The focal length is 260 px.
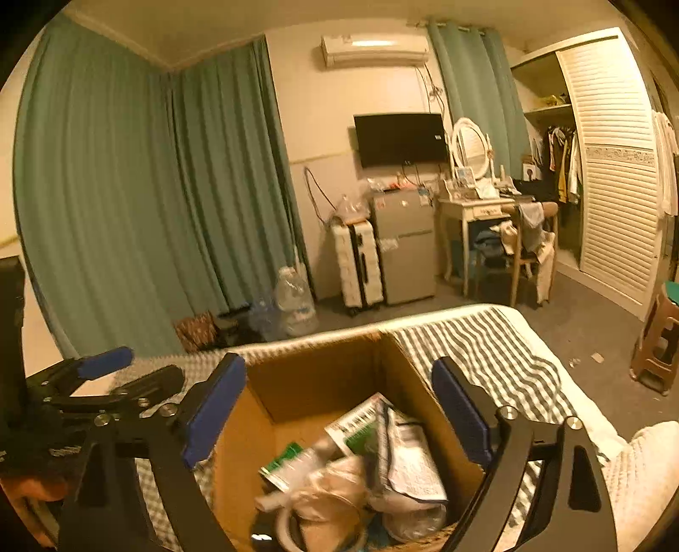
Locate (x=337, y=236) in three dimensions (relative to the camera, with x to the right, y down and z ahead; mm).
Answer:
(-9, -305, 1643)

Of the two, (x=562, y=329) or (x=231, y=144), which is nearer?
(x=562, y=329)

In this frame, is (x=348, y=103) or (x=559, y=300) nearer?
(x=559, y=300)

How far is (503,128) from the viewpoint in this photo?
1668 mm

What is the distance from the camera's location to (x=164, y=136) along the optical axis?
1470 millimetres

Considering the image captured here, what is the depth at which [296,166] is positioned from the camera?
6.057 ft

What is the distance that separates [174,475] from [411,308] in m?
1.848

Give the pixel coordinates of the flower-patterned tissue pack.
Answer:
[408, 454]

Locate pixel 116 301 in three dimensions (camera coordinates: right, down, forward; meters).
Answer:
(-1.114, 0.083, 0.959)

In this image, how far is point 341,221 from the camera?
1.747 meters

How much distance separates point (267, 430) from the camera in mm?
352

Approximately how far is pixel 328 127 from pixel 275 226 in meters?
0.900

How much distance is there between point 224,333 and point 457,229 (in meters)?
1.873

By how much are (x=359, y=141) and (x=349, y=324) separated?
1.325m

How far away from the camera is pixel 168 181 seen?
1.585m

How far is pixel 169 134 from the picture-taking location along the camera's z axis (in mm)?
1551

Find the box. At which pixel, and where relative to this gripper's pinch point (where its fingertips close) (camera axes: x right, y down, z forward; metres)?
[314, 378], offset (-0.036, 0.098, 0.232)

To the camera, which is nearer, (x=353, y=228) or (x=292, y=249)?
(x=353, y=228)

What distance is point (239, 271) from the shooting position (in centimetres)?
213.3
